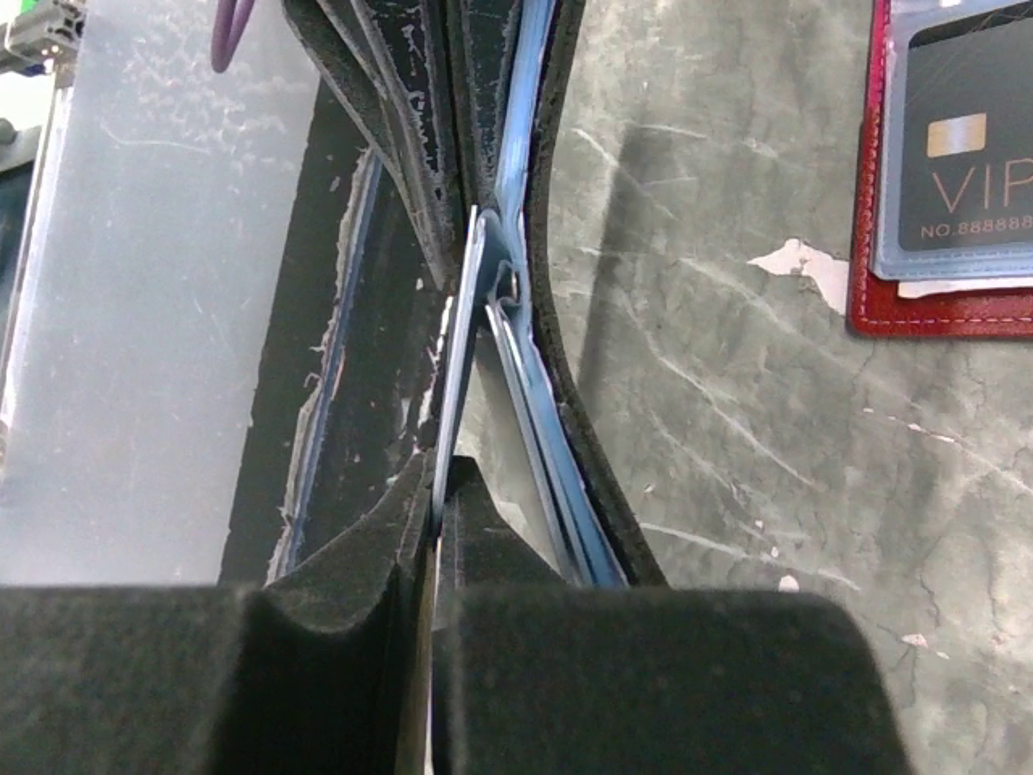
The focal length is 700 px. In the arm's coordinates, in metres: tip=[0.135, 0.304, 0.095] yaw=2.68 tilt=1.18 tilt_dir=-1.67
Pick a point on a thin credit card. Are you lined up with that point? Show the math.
Thin credit card: at (1024, 73)
Where the gripper would land, going straight down: (637, 482)
Gap right in the picture: about 0.104 m
Gap up in the picture: about 0.085 m
Picture right, in the arm's axes = (cos(yaw), sin(yaw)) = (cos(2.68), sin(2.68)) = (-0.895, 0.445)
Picture up, in the arm's axes = (-sin(yaw), cos(yaw)) = (-0.445, -0.895)
Move = gap right * picture right + gap up * picture up = 0.104 * (-0.895, 0.445) + 0.085 * (-0.445, -0.895) = (-0.131, -0.030) m
New position = tip + move = (0.135, 0.304) + (-0.131, -0.030) = (0.004, 0.274) m
Length of the move = sqrt((-0.131)^2 + (-0.030)^2) = 0.134 m
Lined up (within 0.02 m)? 0.134 >= 0.02, so no
